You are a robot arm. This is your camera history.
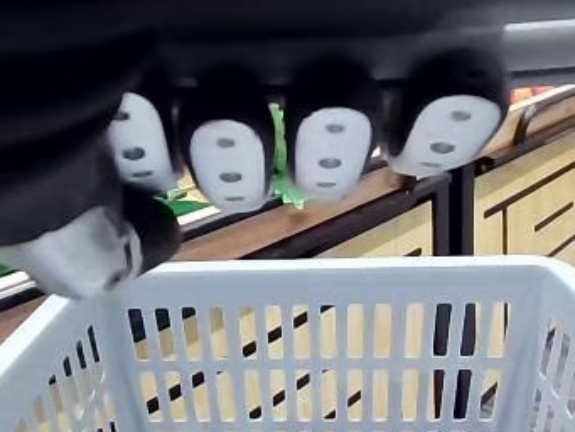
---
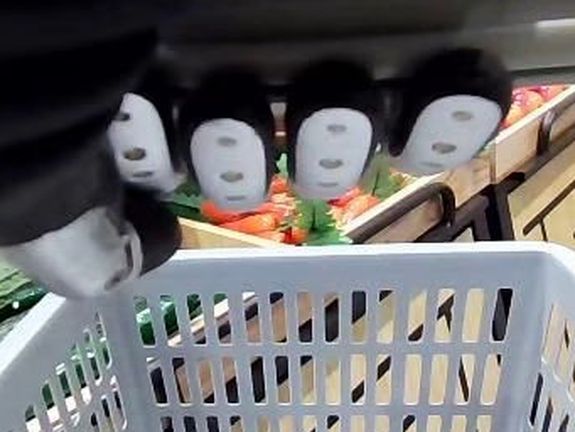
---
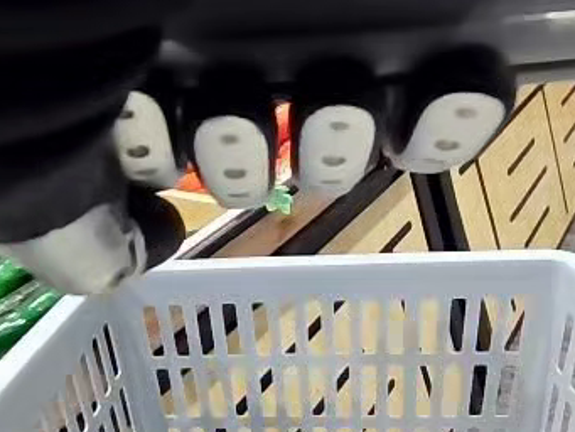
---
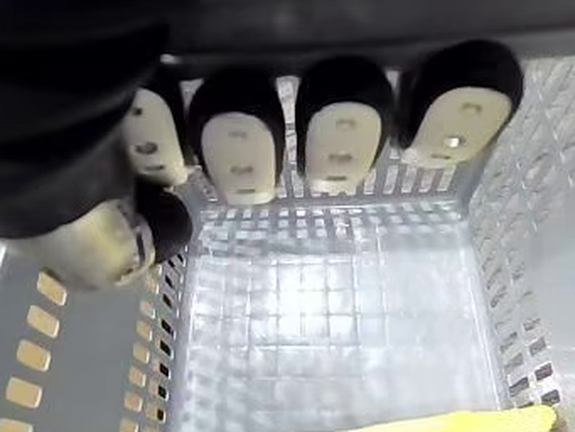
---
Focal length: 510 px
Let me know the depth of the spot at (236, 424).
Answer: 0.320m
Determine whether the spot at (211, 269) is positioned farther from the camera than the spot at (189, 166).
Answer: yes
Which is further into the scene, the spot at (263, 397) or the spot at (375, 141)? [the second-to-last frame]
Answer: the spot at (263, 397)
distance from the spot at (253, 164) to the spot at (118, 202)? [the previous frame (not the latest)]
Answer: 0.023m
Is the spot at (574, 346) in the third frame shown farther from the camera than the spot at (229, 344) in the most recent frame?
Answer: no
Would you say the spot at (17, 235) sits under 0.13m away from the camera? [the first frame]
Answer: yes
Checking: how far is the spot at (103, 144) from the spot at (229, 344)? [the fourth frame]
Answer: 0.301m
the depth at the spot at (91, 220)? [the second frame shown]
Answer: 0.075m
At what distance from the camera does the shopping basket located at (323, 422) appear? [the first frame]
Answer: 0.304m
